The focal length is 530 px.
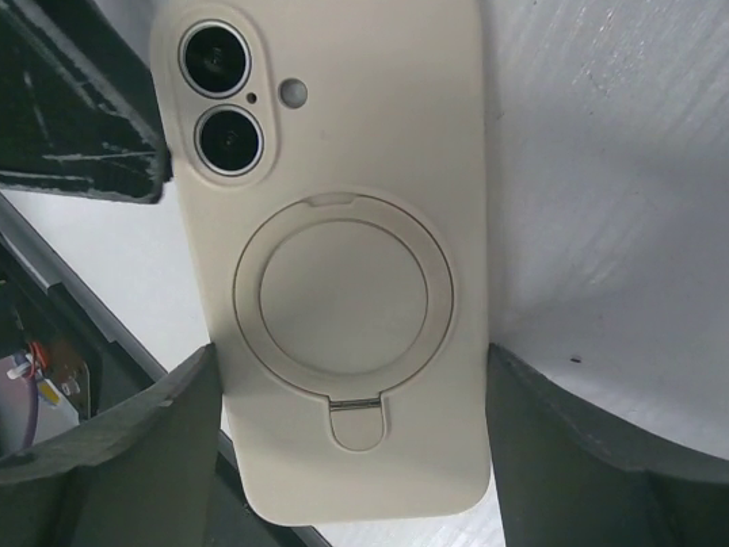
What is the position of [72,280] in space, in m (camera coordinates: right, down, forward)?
(-0.186, 0.005, 0.335)

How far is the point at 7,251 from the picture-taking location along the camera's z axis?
14.74 inches

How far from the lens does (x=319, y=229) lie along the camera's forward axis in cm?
12.8

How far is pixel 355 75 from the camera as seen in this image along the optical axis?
0.386 feet

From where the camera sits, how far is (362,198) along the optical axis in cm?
12.6

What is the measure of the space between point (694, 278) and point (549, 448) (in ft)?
0.176

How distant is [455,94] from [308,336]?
68 millimetres

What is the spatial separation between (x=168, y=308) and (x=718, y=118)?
0.772ft

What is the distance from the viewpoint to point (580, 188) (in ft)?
0.403

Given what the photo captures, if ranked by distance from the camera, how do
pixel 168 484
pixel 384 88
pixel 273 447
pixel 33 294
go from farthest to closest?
pixel 33 294 > pixel 273 447 > pixel 384 88 > pixel 168 484

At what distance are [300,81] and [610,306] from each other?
9.0 cm

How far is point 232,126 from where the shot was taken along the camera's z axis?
12.2 centimetres

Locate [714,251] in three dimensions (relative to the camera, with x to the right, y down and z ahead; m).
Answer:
(0.073, -0.005, 0.110)

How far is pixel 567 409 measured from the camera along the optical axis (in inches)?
3.74

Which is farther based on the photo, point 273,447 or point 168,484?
point 273,447

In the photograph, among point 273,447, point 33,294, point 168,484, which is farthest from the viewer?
point 33,294

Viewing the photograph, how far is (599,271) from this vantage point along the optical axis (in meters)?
0.126

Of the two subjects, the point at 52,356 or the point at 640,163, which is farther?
the point at 52,356

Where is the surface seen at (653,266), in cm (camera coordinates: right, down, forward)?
(6.5, -0.2, 11.9)

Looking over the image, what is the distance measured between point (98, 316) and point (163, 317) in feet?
0.276

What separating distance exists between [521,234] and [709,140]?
0.148ft

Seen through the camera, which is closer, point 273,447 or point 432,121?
point 432,121

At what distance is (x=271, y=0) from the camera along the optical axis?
0.115m
